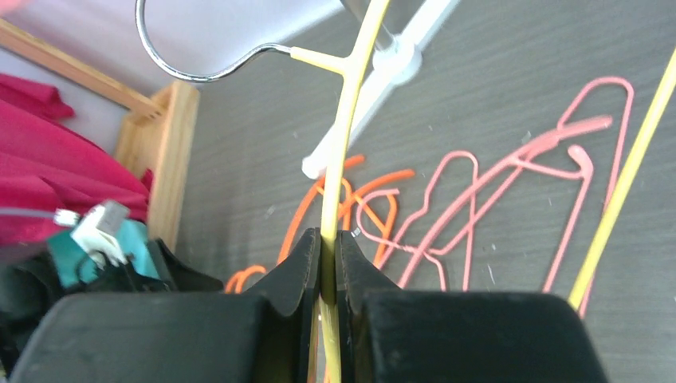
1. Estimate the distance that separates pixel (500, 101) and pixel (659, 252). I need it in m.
0.188 m.
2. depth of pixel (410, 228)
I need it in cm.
37.3 cm.
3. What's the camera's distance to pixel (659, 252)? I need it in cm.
25.3 cm.
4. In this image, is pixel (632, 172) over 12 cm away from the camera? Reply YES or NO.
YES.
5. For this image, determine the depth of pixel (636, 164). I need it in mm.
274 mm.
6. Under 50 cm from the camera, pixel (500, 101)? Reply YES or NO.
YES.
